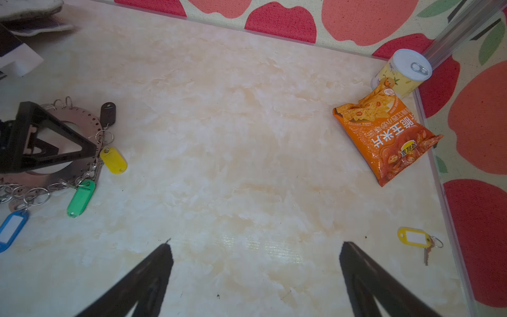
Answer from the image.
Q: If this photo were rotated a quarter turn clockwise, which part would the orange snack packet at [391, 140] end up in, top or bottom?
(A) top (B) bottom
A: (B)
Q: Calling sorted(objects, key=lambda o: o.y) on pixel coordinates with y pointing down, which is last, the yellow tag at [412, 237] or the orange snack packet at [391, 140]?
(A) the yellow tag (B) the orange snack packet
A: (A)
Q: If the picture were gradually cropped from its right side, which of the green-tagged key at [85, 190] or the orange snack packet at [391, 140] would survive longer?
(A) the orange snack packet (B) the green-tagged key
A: (B)
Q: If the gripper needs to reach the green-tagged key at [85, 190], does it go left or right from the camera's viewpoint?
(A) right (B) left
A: (B)
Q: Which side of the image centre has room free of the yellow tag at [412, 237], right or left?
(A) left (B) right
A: (A)
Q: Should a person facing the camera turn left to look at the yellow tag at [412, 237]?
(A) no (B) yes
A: (B)
